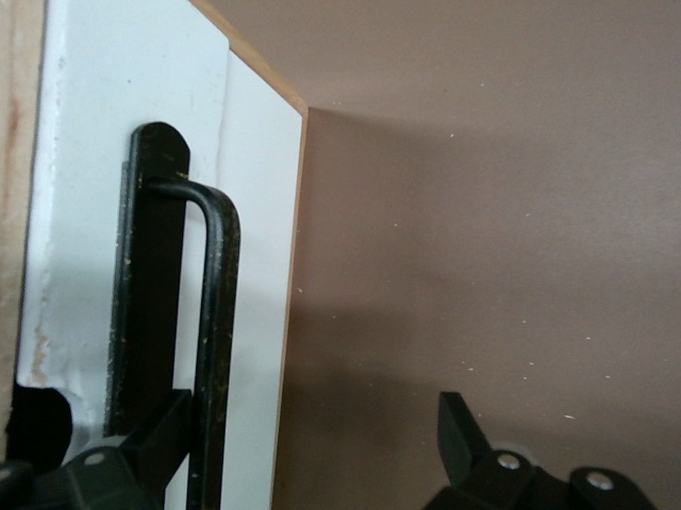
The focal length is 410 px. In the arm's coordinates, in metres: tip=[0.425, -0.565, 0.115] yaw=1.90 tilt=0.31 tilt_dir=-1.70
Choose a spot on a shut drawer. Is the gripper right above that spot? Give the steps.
Shut drawer: pixel (138, 159)
Spot straight below the gripper: (379, 356)
Error right in the picture ≈ -0.047 m
Error up in the picture ≈ 0.096 m
Picture right, in the arm's axes = (cos(yaw), sin(yaw)) = (cos(1.90), sin(1.90)) = (-0.323, 0.946)
Picture up, in the arm's axes = (-sin(yaw), cos(yaw)) = (-0.946, -0.323)
Move = error right × picture right + error up × picture up = -0.047 × (-0.323, 0.946) + 0.096 × (-0.946, -0.323) = (-0.076, -0.075) m
Target = tip + move = (0.425, -0.565) + (-0.076, -0.075) = (0.349, -0.640) m
Length of the move = √((-0.076)² + (-0.075)²) = 0.107 m
Lined up (within 0.02 m)? 0.107 ≥ 0.02, so no
